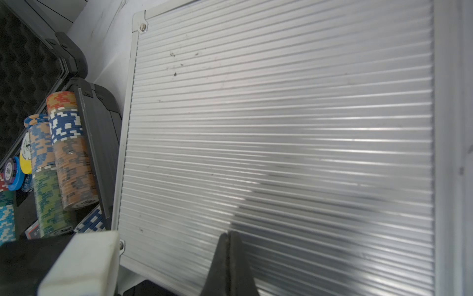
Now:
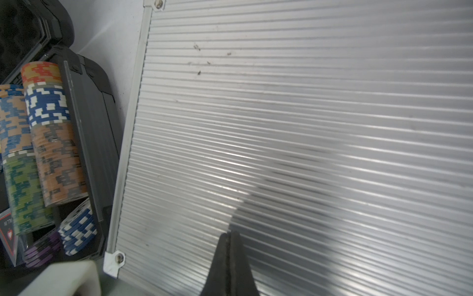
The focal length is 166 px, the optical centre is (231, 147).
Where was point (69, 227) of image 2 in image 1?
[82, 226]
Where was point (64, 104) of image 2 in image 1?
[79, 123]
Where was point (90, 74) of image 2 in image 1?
[99, 97]
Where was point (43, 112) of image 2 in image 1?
[62, 130]
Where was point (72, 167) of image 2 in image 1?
[84, 174]
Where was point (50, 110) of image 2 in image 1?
[67, 128]
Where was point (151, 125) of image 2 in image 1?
[141, 124]
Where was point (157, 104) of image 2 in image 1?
[145, 105]
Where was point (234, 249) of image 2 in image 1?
on the gripper
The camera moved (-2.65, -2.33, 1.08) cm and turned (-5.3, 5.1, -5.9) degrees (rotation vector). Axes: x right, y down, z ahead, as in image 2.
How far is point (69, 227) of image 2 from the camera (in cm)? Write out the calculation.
Match in image 1: (82, 226)
Lens distortion: small, but non-square pixels can throw off triangulation
Depth by eye ≈ 14.2 cm
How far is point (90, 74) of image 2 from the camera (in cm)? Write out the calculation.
Match in image 1: (99, 97)
Lens distortion: small
With the camera's turn undone = (99, 97) rotated by (5.3, -5.1, 5.9) degrees = (75, 59)
Disparity in x = 75 - 90 = -15 px
Pixels from centre = 75 - 231 = -156 px
Depth = (focal length * move right - pixels from centre * move ahead) / disparity = (166 * (-2.65) - (-156) * 1.08) / (-15) = (-439.9 - (-168.48)) / (-15) = -271.42 / (-15) = 18.1 cm
